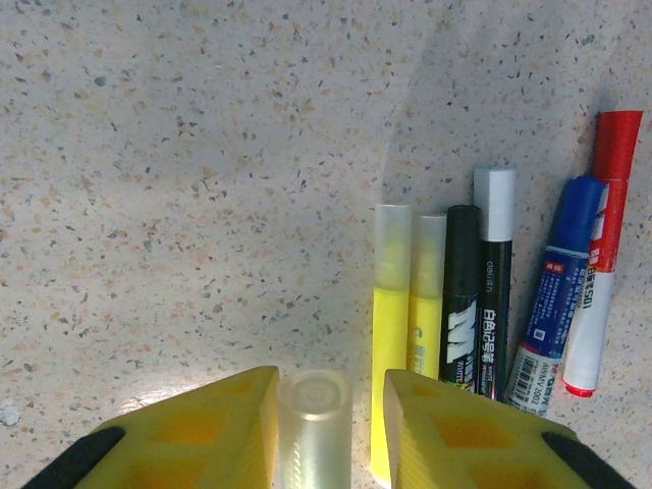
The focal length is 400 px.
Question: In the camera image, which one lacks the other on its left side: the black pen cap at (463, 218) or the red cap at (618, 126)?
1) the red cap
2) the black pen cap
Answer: 2

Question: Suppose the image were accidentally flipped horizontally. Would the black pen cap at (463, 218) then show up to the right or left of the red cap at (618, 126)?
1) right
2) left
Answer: 1

